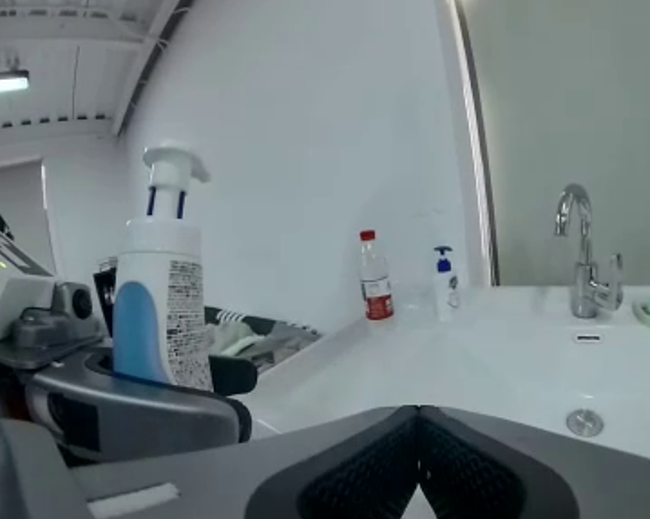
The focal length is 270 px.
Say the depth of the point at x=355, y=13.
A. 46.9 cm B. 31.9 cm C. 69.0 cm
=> C.
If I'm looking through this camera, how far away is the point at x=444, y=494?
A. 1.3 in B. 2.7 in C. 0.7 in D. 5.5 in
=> B.
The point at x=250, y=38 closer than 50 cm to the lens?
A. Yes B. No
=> B.
